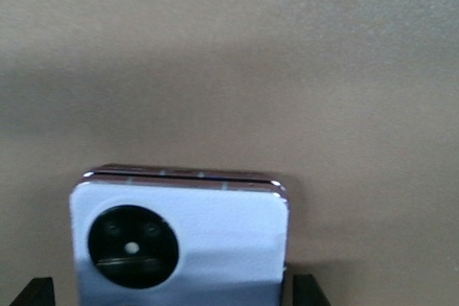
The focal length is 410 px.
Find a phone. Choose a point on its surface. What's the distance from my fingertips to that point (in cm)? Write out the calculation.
Where the fingertips would meet: at (174, 283), depth ≈ 16.4 cm
Phone: at (179, 249), depth ≈ 13.3 cm
Ahead = object depth − fingertip depth = 13.3 − 16.4 = -3.1 cm
Right of the fingertips ≈ 0.4 cm
Down from the fingertips ≈ -2.3 cm
Distance = √(ahead² + right² + down²) = √((-3.1)² + 0.4² + (-2.3)²) = 3.9 cm
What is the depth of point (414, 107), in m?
0.131
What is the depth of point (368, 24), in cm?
12.5
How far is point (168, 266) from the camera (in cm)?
13.4
